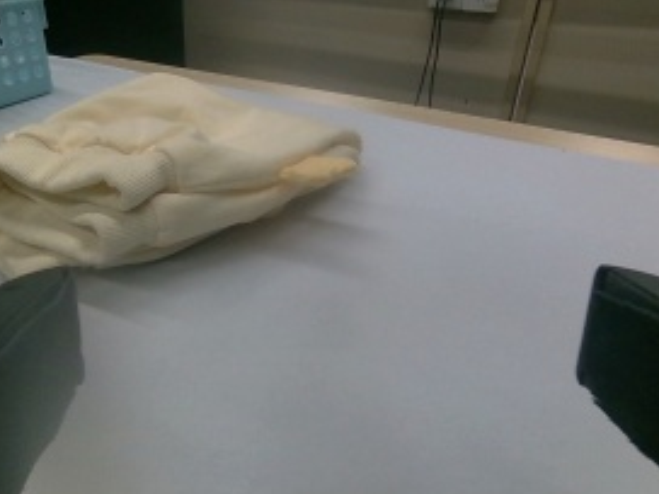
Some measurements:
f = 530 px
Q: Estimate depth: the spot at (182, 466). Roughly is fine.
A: 6 inches
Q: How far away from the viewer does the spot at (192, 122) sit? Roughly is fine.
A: 13 inches
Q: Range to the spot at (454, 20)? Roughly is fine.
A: 55 inches
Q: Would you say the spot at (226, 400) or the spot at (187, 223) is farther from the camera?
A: the spot at (187, 223)
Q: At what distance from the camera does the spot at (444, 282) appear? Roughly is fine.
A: 10 inches
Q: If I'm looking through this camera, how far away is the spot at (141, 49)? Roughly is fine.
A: 55 inches
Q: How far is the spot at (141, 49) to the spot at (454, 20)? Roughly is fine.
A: 33 inches
